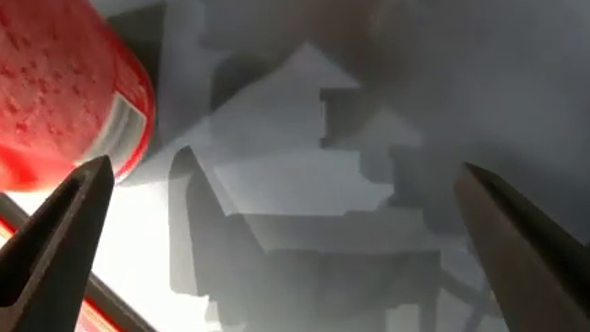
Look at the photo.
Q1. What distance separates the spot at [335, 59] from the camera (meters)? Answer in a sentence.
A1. From the lens, the spot at [335, 59] is about 0.197 m away.

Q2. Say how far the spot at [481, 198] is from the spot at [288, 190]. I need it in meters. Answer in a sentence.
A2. A straight line from the spot at [481, 198] to the spot at [288, 190] would be 0.087 m long.

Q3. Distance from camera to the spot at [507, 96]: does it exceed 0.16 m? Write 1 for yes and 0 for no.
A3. 1

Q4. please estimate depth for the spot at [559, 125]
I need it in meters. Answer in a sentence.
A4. The spot at [559, 125] appears at a camera distance of 0.202 m.

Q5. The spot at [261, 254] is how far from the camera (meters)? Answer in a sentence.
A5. Seen from the camera, the spot at [261, 254] lies at a depth of 0.179 m.

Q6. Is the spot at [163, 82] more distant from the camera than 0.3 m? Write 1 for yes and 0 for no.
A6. 0

